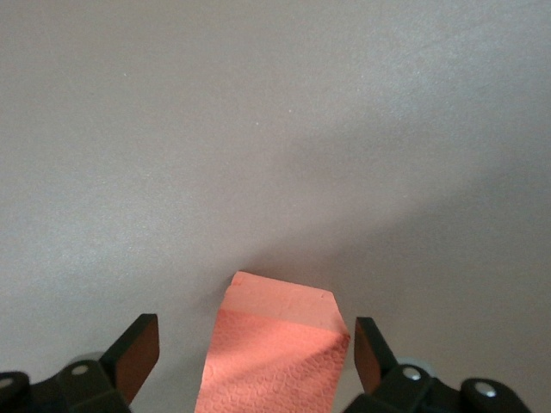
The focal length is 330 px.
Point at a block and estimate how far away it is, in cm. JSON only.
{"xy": [280, 342], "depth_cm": 14.3}
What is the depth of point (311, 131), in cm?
19.2
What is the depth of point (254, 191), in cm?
19.6
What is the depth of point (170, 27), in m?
0.189
